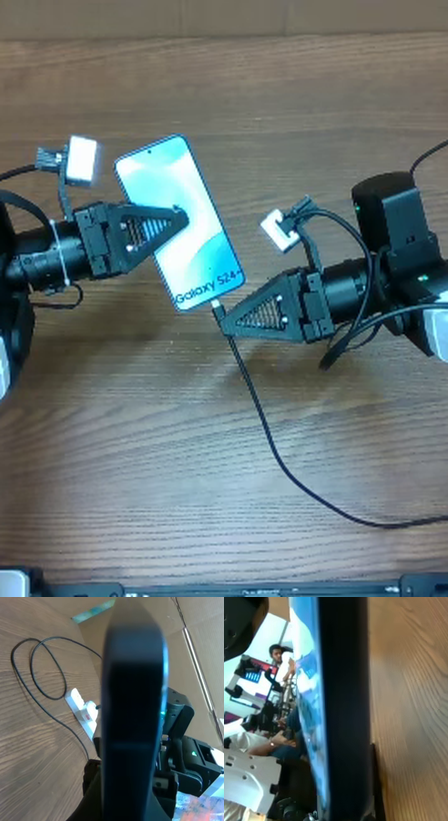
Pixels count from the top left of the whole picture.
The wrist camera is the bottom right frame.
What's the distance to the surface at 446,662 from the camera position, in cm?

The surface at 446,662 sits 43.2 cm from the camera.

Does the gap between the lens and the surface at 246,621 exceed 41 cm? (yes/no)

No.

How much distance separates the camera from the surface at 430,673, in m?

Measured from the camera, the surface at 430,673 is 0.464 m away.

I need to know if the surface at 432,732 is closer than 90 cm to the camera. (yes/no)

Yes.

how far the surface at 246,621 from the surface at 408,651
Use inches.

The surface at 246,621 and the surface at 408,651 are 15.8 in apart.

